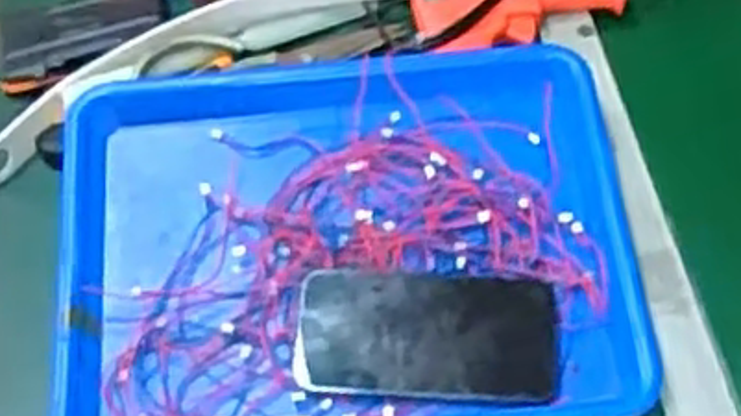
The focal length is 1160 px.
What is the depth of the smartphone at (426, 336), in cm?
66.7
